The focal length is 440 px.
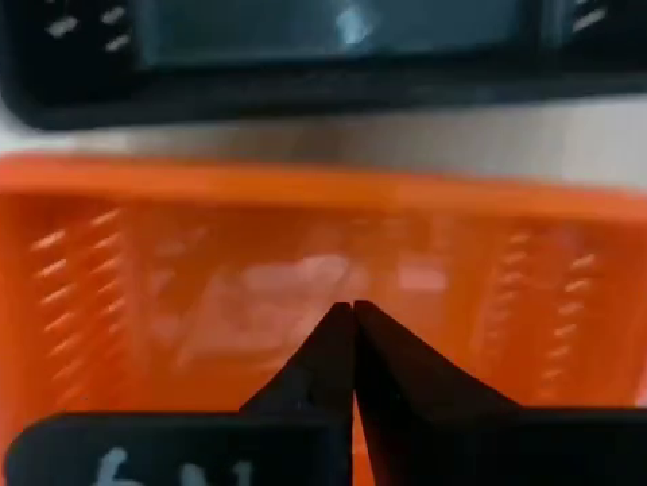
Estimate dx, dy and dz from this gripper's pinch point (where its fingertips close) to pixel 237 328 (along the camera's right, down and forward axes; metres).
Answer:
(-0.047, 0.020, 0.091)

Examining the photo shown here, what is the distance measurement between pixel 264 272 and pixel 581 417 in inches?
6.36

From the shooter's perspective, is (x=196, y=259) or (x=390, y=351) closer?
(x=390, y=351)

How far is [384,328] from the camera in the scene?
88mm

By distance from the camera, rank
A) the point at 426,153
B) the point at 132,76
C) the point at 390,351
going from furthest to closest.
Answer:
the point at 426,153, the point at 132,76, the point at 390,351

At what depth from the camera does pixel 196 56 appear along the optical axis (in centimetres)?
17.4

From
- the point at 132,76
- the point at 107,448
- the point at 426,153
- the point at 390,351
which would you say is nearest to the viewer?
the point at 107,448

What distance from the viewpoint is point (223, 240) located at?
182mm

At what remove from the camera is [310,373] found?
2.64 inches

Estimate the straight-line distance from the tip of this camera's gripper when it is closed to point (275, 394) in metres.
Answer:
0.051

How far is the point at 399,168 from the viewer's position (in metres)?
0.198

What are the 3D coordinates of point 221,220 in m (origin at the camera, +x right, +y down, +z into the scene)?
(-0.042, -0.009, 0.179)

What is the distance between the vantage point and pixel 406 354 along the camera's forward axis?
2.98 inches

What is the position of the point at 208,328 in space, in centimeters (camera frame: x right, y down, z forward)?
(-5.3, 3.9, 19.8)

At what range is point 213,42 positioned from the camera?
173 mm

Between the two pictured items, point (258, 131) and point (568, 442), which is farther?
point (258, 131)

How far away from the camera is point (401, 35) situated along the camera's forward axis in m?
0.178

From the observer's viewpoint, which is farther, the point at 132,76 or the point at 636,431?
the point at 132,76

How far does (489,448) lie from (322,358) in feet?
0.114

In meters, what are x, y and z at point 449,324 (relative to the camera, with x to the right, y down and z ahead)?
(0.059, 0.038, 0.205)

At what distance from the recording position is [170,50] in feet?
0.565

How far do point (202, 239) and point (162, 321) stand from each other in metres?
0.046

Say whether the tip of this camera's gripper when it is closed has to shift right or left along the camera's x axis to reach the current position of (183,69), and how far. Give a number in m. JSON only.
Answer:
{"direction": "left", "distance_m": 0.063}

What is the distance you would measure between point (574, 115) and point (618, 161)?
0.033 metres

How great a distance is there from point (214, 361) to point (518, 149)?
17.2 cm

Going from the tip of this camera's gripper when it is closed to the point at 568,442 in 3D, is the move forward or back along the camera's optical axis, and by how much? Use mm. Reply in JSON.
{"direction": "back", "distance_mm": 74}

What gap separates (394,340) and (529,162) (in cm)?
15.6
